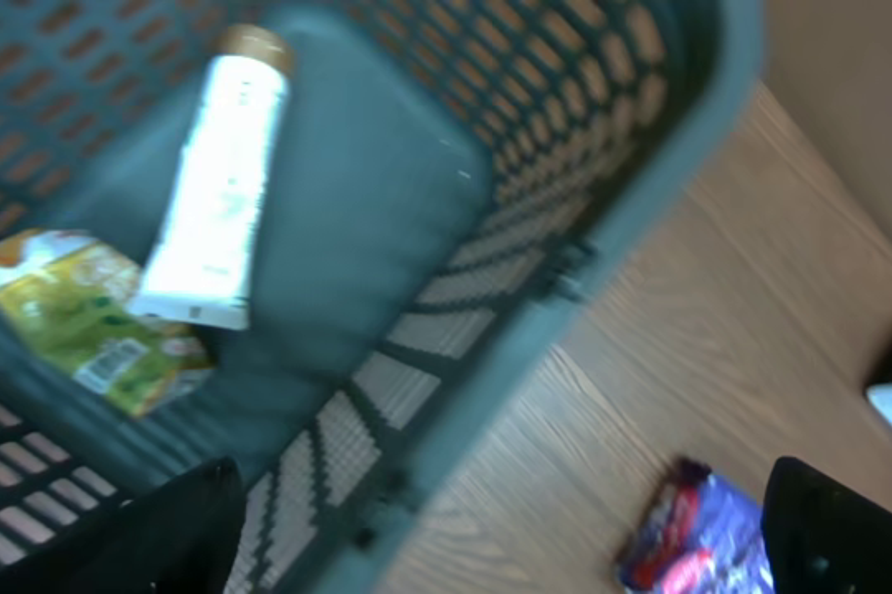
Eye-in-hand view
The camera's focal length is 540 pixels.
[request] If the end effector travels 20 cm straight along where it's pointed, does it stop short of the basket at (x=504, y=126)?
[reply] yes
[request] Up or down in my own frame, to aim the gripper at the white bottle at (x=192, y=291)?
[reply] down
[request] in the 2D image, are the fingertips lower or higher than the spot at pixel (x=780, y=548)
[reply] higher
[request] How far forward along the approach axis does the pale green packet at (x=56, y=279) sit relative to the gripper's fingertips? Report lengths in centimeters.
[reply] 22.0 cm
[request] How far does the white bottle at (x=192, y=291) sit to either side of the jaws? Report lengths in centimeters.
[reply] left 19.6 cm
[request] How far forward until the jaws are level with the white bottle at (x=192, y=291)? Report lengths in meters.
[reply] 0.243 m
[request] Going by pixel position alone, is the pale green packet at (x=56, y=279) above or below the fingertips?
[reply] above
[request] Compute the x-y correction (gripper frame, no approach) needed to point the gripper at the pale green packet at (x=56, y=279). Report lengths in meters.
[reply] left 0.262 m / down 0.058 m
